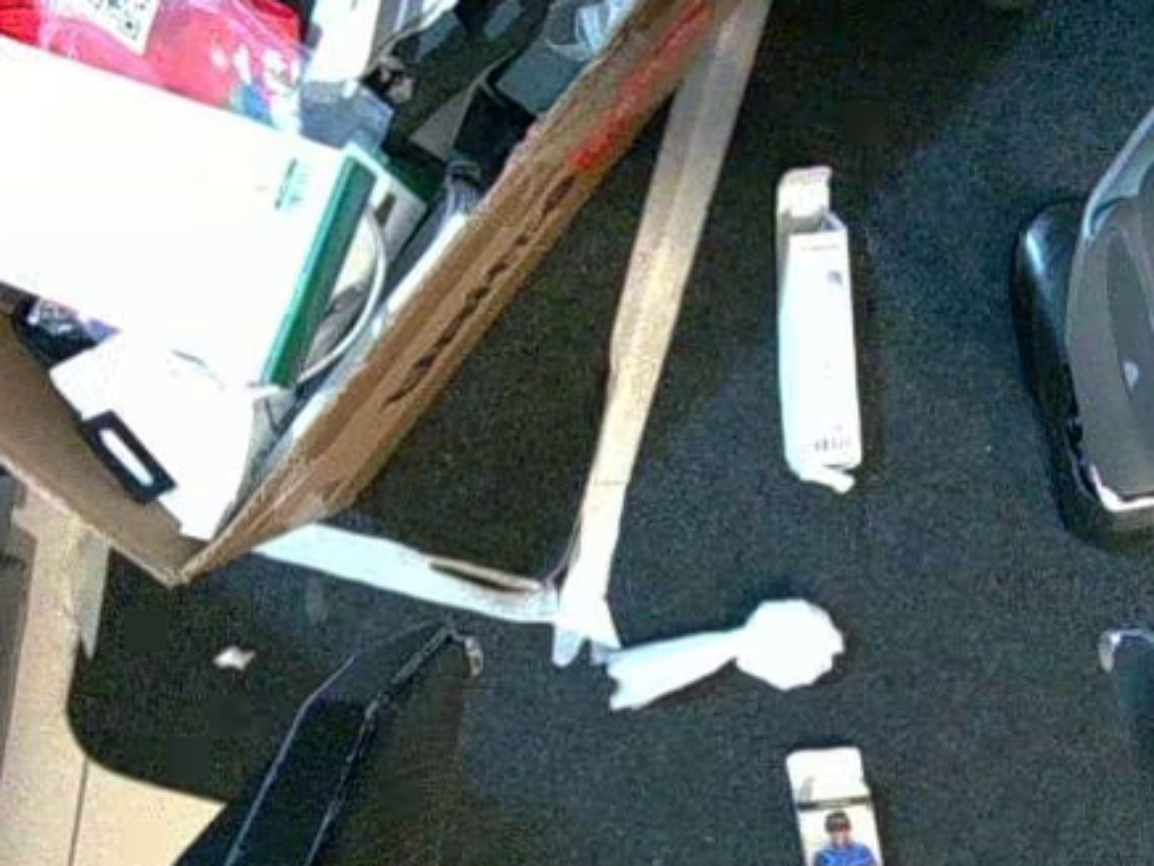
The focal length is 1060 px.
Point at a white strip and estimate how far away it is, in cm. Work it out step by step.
Location: (674, 262)
Endpoints: (574, 654), (728, 20)
Apparent span = sqrt((728 - 574)^2 + (654 - 20)^2) = 652 px
True span ≈ 37.7 cm
Distance from the camera = focal length * true span / apparent span = 1060 * 37.7 / 652 = 61.3 cm
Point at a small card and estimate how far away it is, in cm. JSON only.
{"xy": [843, 843], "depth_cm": 64.3}
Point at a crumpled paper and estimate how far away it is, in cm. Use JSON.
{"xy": [727, 658], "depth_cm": 62.9}
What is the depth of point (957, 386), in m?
0.607
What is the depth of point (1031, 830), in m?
0.652
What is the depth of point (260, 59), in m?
0.476
